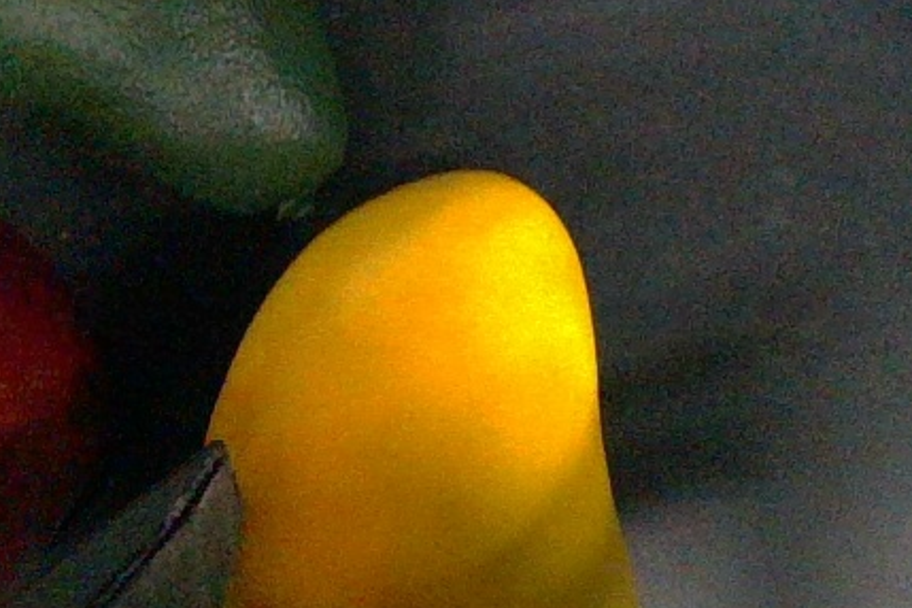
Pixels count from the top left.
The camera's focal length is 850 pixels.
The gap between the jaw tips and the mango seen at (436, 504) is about 0.016 metres.
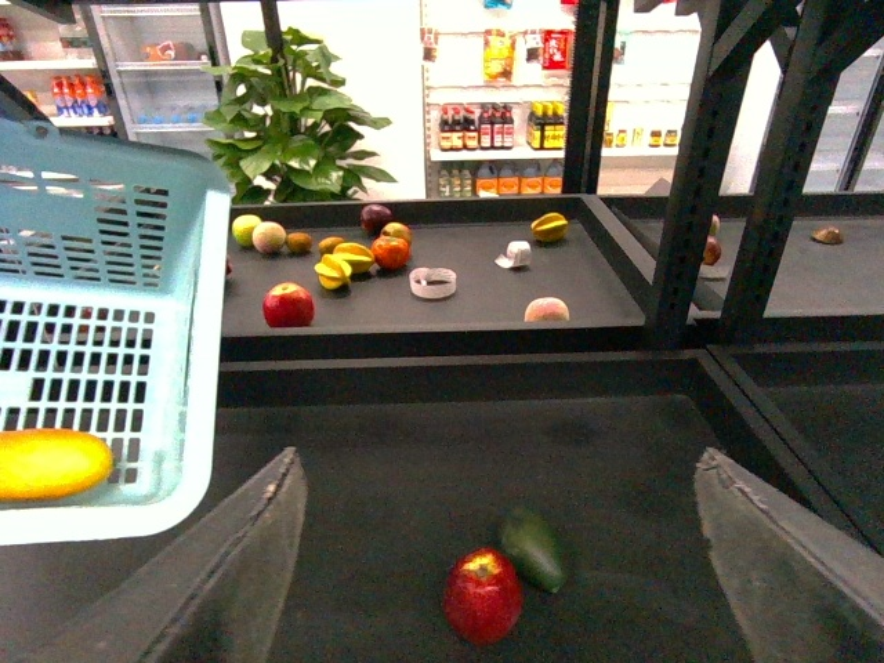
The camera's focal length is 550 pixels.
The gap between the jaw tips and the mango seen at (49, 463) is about 0.447 metres.
